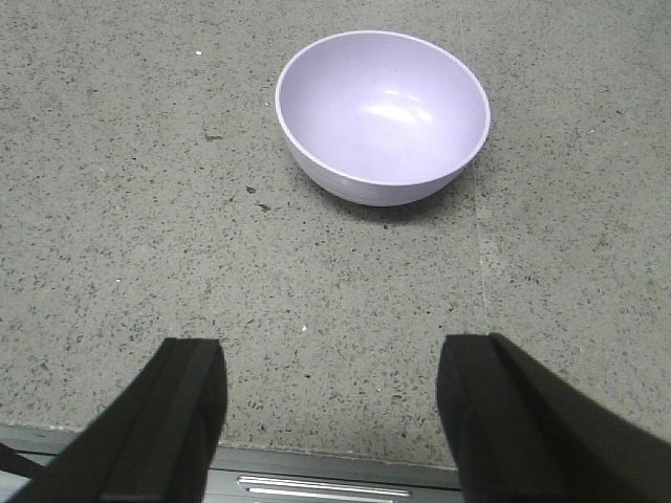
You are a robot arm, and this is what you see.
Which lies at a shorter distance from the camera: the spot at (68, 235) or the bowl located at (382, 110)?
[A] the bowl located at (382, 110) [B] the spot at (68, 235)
B
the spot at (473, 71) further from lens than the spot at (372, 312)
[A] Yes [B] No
A
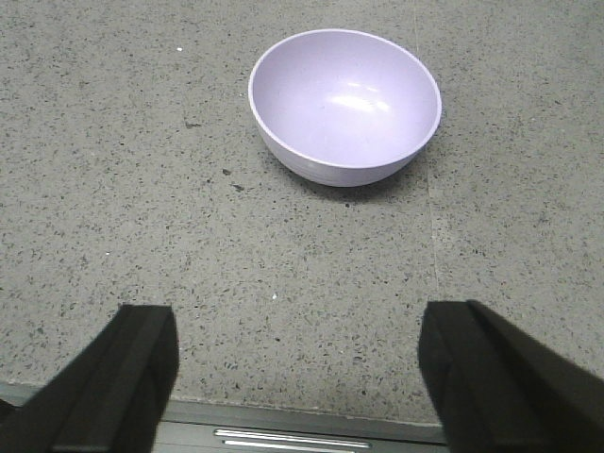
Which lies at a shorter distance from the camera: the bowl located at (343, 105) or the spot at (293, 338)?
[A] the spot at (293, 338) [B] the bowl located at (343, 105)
A
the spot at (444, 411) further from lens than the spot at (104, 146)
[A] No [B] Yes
A
